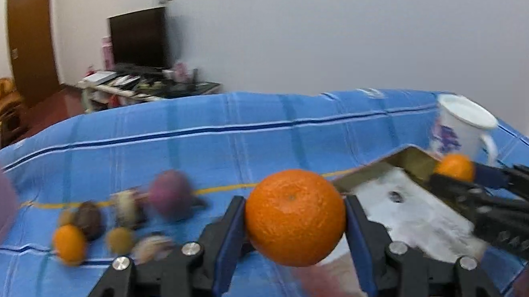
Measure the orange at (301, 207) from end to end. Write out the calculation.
True size ≈ 4.4 cm
Edge pixels: (265, 256), (324, 178)
Apparent size = sqrt((324 - 265)^2 + (256 - 178)^2) = 98 px
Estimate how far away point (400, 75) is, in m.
1.131
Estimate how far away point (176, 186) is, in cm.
20.3
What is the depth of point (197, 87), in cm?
143.3
